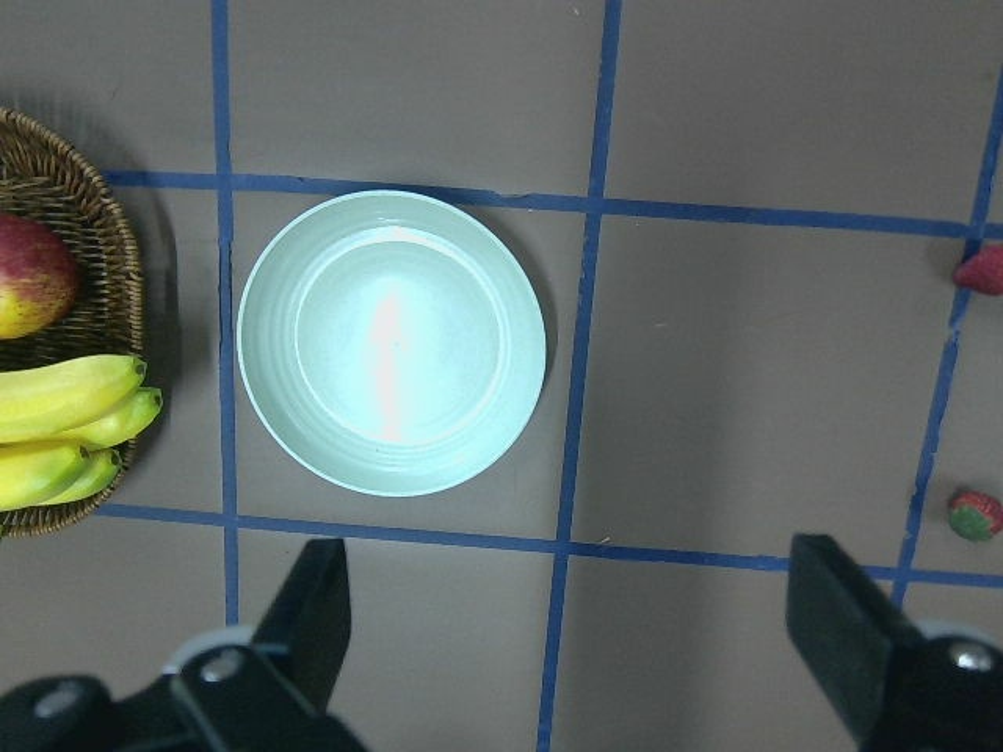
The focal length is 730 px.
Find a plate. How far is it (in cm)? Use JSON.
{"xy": [392, 337], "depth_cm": 48.4}
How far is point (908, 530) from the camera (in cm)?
50.5
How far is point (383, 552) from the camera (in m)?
0.528
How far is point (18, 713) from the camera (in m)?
0.090
